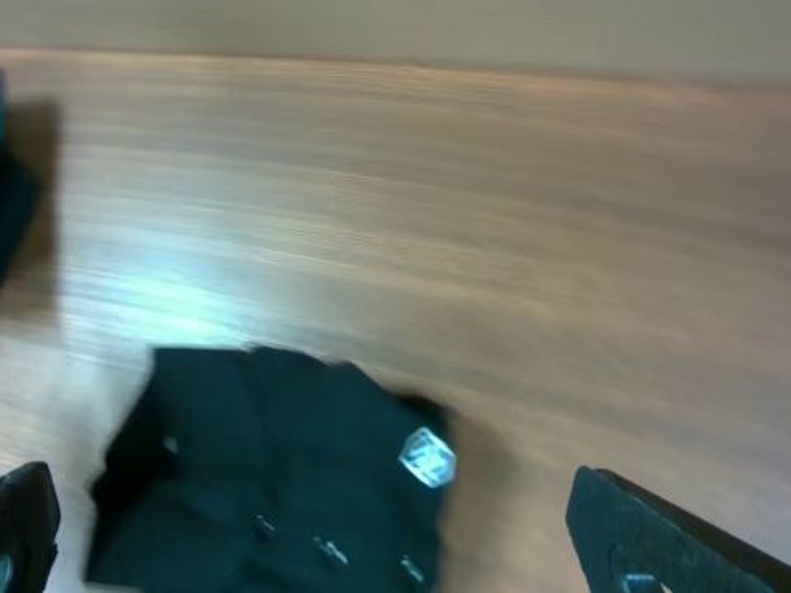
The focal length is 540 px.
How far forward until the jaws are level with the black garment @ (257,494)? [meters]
Estimated 0.144 m.
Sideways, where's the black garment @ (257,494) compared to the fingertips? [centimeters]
Should be 3.6 cm to the left.
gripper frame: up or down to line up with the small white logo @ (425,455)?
The gripper should go down.
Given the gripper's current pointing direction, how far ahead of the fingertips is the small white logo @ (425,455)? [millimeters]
142 mm along the approach axis.
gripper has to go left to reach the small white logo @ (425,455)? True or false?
False.
